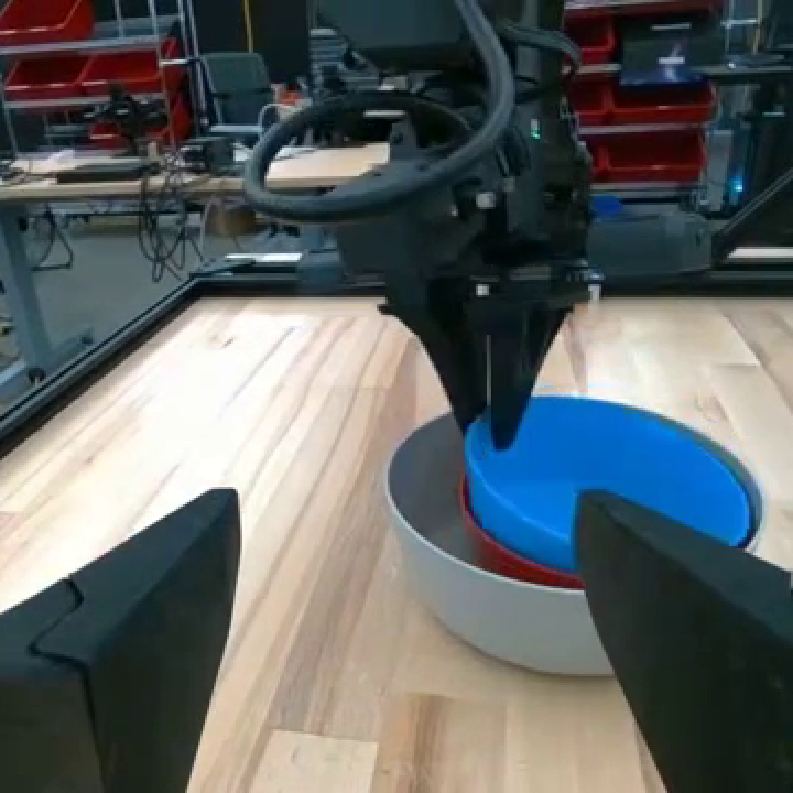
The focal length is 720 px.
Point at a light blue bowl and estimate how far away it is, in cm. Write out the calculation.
Pixel: (593, 443)
Endpoints: (472, 497), (729, 457)
Size in the image = √((729 - 472)² + (497 - 457)²) = 260 px
True size ≈ 11.6 cm
Depth = focal length × true size / size in the image = 720 × 11.6 / 260 = 32.1 cm
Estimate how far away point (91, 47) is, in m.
4.356
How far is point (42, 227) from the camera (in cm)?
430.8
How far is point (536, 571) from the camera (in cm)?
27.2
